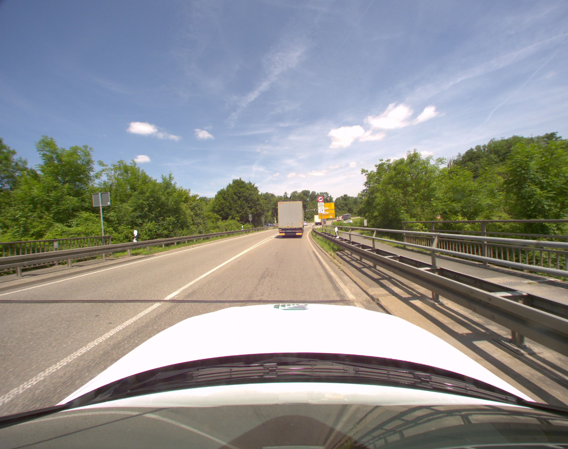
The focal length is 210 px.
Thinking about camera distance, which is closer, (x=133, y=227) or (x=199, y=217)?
(x=133, y=227)

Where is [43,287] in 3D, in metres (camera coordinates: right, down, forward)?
(-6.19, 1.60, 5.38)

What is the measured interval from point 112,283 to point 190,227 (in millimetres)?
15961

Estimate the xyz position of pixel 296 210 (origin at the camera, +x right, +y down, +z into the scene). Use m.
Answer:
(0.87, -1.31, 21.69)

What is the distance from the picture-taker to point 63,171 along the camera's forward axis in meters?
11.5

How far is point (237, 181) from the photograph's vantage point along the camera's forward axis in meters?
43.9

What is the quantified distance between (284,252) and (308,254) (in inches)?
55.6

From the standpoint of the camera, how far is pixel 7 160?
24.3m

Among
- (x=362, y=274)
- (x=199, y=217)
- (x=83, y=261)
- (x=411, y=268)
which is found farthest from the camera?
(x=199, y=217)

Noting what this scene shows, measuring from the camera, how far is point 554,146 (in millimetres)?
7385

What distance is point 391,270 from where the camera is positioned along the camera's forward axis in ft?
15.0

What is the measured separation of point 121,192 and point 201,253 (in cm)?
837

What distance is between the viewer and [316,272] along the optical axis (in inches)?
263

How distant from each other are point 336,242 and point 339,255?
1209 mm

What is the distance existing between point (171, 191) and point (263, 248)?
10.5 m

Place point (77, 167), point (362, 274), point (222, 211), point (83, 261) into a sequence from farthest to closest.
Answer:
1. point (222, 211)
2. point (77, 167)
3. point (83, 261)
4. point (362, 274)

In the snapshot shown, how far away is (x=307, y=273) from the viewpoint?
645 centimetres

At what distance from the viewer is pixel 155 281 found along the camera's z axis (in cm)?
586

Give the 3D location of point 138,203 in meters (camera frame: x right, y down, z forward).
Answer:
(-10.29, -1.33, 14.63)

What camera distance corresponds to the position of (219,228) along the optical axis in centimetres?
3016

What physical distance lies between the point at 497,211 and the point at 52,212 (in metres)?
23.0

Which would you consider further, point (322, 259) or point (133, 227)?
point (133, 227)

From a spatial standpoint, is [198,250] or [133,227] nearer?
[198,250]
